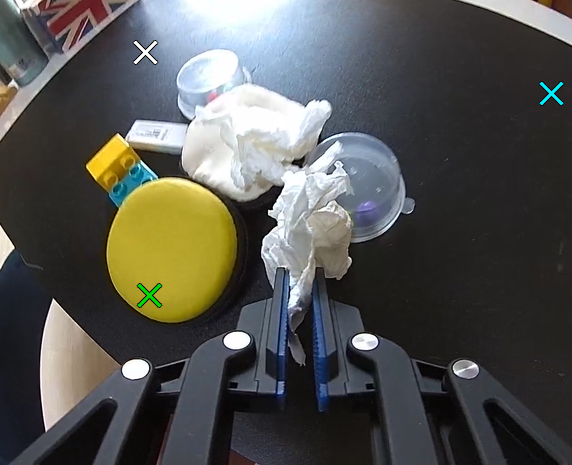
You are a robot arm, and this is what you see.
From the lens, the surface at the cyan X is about 19.1 cm away.
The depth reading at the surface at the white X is 28.5 cm.
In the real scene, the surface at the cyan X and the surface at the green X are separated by 32.9 cm, point to point.
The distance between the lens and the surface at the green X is 14.5 cm.
